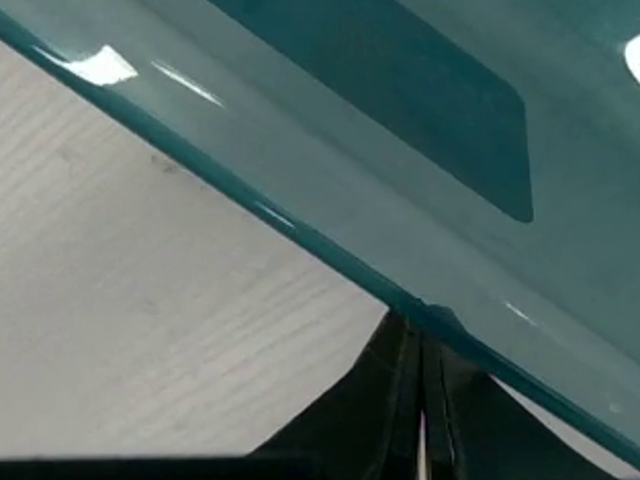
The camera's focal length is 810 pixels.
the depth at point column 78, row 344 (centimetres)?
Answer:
21.7
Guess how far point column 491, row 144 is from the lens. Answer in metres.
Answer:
0.152
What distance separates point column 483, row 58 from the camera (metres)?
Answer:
0.166
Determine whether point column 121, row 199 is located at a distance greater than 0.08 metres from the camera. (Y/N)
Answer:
Y
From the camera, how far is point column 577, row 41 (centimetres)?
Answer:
16.4
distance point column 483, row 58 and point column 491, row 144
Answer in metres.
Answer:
0.025
